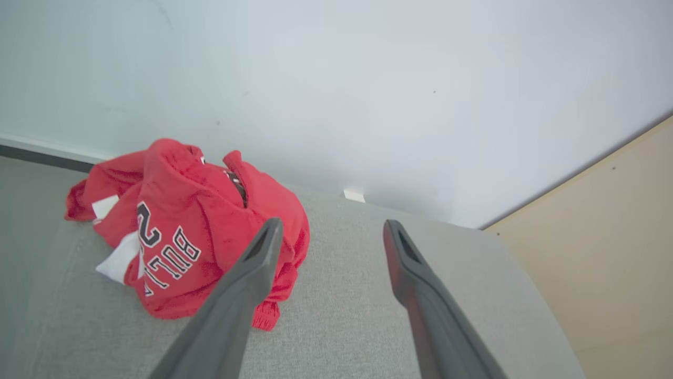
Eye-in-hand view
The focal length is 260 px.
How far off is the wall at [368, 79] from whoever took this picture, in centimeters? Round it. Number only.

47

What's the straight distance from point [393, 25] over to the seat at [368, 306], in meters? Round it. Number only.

0.44

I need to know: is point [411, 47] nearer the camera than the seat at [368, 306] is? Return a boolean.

False

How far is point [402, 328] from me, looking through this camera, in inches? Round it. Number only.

13

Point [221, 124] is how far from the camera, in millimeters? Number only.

508

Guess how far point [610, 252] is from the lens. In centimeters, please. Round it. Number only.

64

